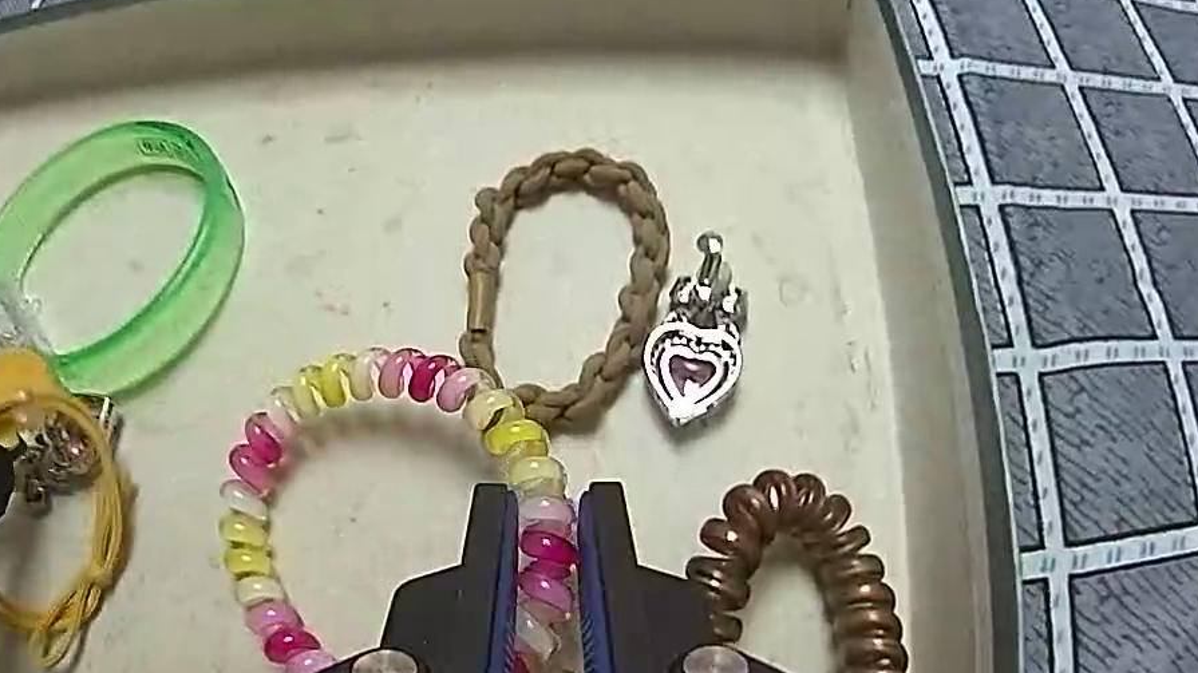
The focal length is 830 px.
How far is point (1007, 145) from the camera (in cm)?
17.8
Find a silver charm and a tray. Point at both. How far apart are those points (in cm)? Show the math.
Silver charm: pixel (692, 353), depth ~ 15.2 cm
Tray: pixel (358, 94), depth ~ 20.4 cm
Gap in the image plane ~ 9.8 cm
Depth gap = 20.4 - 15.2 = 5.2 cm
Straight-line distance = sqrt(gap in the image plane**2 + depth gap**2) = sqrt(9.8**2 + 5.2**2) = 11.1 cm
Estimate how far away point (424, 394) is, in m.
0.148
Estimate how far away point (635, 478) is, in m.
0.146
